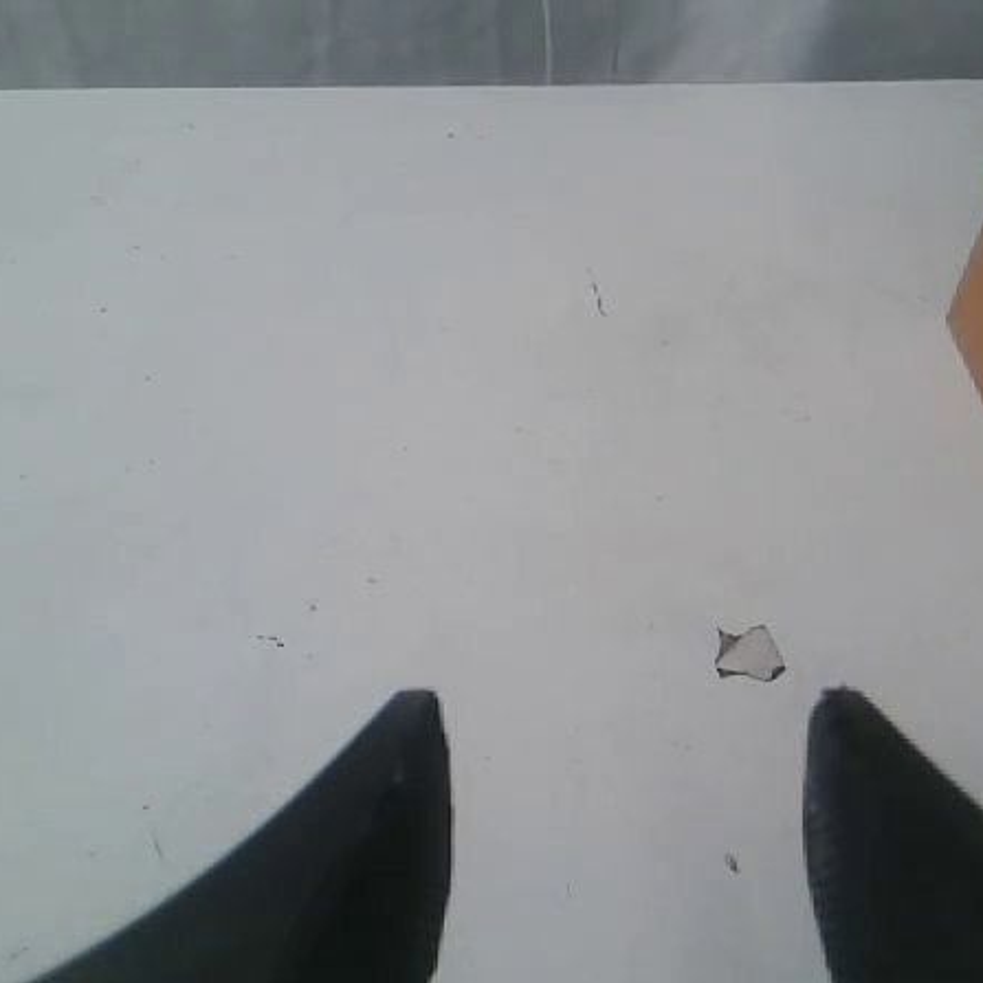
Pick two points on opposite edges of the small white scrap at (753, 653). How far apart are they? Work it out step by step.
True size ~ 1.9 cm
Edge pixels: (718, 653), (779, 653)
Size in the image = 779 - 718 = 61 px
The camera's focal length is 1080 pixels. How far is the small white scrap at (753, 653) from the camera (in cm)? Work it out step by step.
Depth = focal length * true size / size in the image = 1080 * 1.9 / 61 = 33.6 cm
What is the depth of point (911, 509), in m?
0.402
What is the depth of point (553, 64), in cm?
73.5
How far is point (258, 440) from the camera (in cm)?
41.9
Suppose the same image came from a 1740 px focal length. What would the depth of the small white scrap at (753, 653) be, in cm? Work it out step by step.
Depth = focal length * true size / size in the image = 1740 * 1.9 / 61 = 54.2 cm
